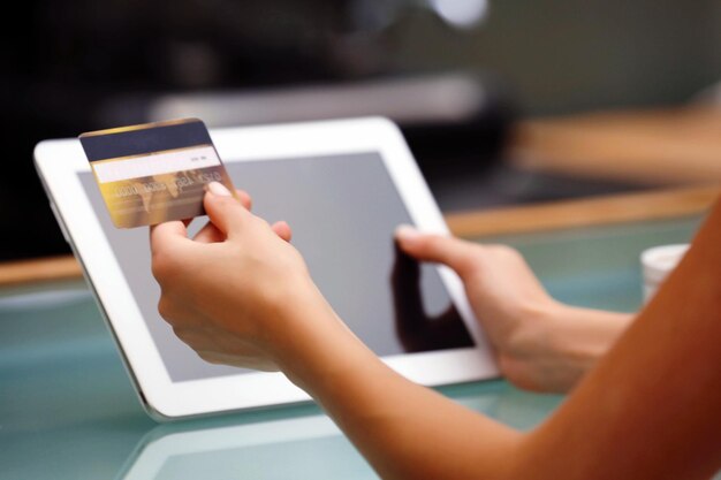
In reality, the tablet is 23.7 cm wide.
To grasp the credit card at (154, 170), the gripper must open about 7.1 cm.
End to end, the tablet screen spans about 21.0 cm.
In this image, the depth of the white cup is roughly 111.2 cm.
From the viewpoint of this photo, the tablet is 109.8 cm away.
